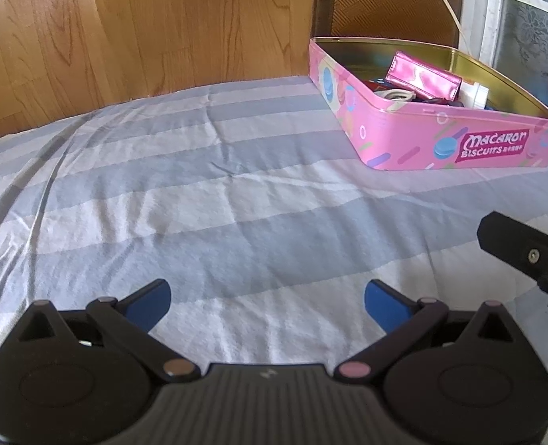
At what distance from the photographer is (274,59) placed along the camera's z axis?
0.478 meters

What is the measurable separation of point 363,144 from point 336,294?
153 mm

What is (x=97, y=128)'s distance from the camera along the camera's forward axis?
0.367 metres

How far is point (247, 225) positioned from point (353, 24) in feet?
1.487

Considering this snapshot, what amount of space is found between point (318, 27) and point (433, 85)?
0.244 meters

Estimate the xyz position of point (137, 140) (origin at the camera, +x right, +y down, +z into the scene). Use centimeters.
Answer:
(-16.5, -9.9, 32.5)

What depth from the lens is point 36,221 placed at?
0.756ft

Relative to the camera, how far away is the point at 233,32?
0.427 m

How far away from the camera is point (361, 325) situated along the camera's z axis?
0.163 m

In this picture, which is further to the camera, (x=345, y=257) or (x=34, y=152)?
(x=34, y=152)

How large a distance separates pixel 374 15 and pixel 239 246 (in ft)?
1.642

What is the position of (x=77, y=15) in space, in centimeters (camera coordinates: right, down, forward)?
(-30.9, -32.5, 30.8)

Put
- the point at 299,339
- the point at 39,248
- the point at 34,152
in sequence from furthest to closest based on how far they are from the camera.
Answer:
1. the point at 34,152
2. the point at 39,248
3. the point at 299,339

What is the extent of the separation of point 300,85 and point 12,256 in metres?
0.456

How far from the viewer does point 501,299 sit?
0.162m

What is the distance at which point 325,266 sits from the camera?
193 mm

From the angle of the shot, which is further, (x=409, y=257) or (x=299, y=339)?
(x=409, y=257)

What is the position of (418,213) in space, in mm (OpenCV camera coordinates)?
(117, -7, 222)

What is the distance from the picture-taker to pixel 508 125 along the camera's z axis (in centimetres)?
22.6

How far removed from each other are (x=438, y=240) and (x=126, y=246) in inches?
9.33

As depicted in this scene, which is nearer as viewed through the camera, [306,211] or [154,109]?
[306,211]

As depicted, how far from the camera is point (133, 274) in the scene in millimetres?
190

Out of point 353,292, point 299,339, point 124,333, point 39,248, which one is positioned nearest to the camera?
point 124,333
